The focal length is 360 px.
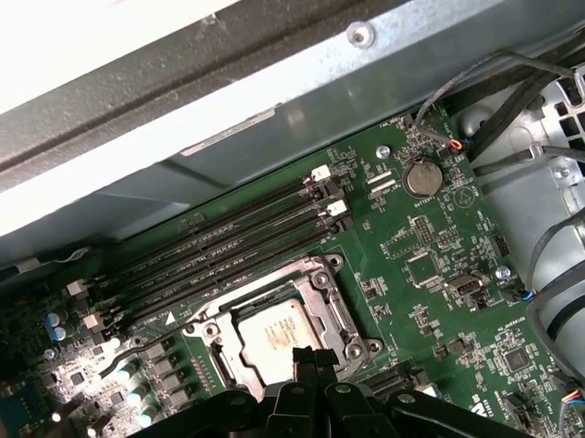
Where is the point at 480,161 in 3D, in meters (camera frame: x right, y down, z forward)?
(0.118, -0.039, 0.226)

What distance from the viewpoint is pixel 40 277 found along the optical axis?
207 millimetres

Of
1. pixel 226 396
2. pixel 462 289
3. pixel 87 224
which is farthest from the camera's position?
pixel 462 289

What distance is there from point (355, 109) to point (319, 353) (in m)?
0.105

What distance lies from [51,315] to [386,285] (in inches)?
7.62

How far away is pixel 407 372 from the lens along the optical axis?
210 millimetres

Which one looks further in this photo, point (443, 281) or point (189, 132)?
point (443, 281)

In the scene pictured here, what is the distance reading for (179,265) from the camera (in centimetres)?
21.1

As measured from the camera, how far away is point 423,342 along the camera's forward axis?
214 millimetres

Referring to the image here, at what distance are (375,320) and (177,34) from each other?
190 mm

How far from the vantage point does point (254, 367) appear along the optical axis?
20.7 centimetres

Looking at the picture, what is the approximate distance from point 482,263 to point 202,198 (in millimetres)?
166

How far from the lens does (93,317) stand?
193 mm

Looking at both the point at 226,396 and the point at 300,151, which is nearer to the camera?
the point at 226,396

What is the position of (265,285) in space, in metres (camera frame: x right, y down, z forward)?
(-0.016, 0.036, 0.211)

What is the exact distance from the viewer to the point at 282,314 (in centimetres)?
20.6

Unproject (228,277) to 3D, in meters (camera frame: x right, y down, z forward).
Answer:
(-0.038, 0.032, 0.211)

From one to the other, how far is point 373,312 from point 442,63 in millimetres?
136

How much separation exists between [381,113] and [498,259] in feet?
0.363

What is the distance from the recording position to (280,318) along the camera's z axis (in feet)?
0.675

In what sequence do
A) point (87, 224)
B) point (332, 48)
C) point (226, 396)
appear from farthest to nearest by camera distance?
point (87, 224)
point (226, 396)
point (332, 48)

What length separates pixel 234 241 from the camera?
0.689 ft

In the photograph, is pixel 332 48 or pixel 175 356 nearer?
pixel 332 48
